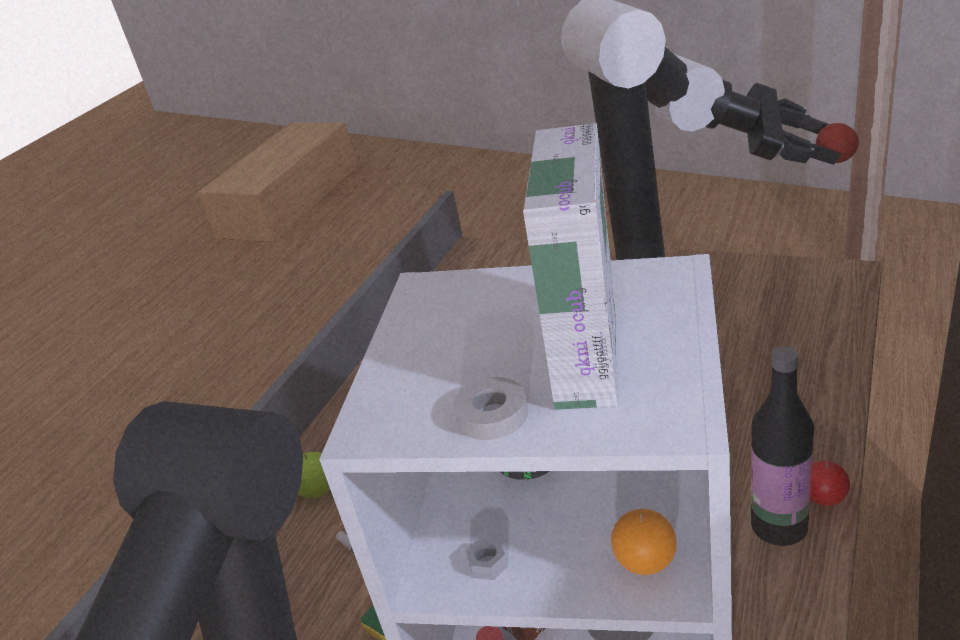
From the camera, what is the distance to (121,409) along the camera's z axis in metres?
2.860

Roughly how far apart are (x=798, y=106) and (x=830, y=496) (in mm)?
596

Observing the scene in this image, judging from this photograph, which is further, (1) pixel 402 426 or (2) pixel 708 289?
(2) pixel 708 289

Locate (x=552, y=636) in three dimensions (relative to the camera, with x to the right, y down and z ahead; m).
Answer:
(0.093, 0.405, 1.111)

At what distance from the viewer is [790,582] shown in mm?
1137

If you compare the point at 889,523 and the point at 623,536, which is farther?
the point at 889,523

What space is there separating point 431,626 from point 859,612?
1.159 m

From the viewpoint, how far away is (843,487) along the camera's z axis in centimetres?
119.8

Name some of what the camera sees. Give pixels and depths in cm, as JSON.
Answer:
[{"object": "bottle", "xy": [781, 457], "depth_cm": 109.7}, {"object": "box", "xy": [572, 266], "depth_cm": 70.3}]

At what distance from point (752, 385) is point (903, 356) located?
120.3 centimetres

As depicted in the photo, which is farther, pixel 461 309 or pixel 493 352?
pixel 461 309

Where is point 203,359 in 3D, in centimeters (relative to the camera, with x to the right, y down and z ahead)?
(-96.4, 13.8, 302.6)

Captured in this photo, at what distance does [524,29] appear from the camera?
143.36 inches

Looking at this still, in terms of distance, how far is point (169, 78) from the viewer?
5262 millimetres

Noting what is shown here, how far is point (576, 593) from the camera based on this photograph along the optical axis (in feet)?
2.926

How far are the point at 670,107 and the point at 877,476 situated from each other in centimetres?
128.1

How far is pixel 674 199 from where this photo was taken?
11.163 feet

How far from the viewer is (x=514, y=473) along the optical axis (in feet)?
3.373
